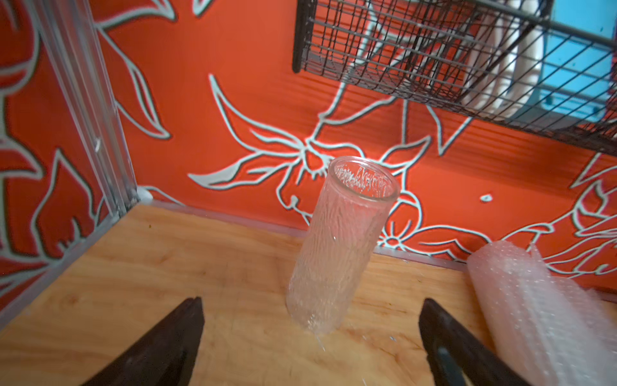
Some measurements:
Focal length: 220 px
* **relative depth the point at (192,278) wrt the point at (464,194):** -8cm
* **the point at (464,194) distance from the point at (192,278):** 44cm
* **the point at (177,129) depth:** 33cm
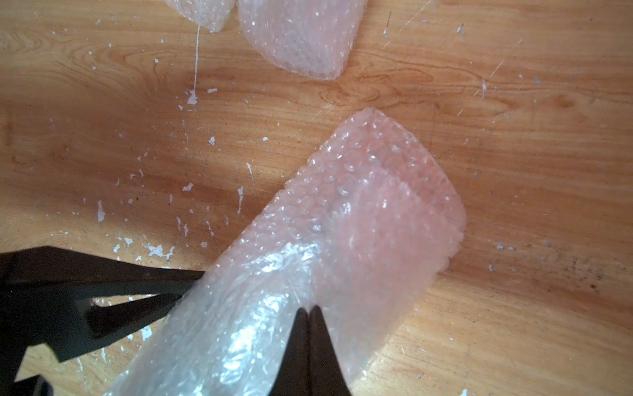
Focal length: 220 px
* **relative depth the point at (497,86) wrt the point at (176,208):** -5cm
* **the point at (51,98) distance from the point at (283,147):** 27cm
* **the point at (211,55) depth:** 20cm
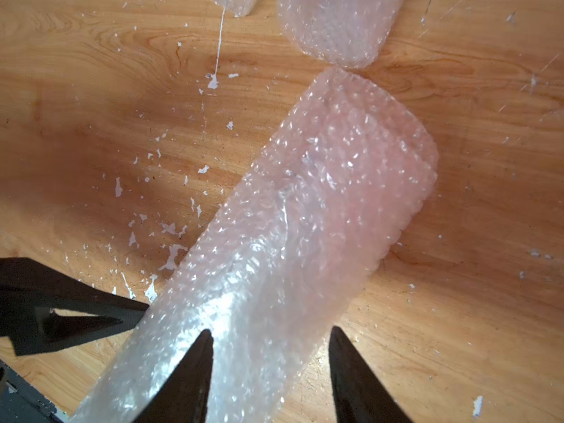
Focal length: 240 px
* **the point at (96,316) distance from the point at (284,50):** 24cm
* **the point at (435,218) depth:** 16cm
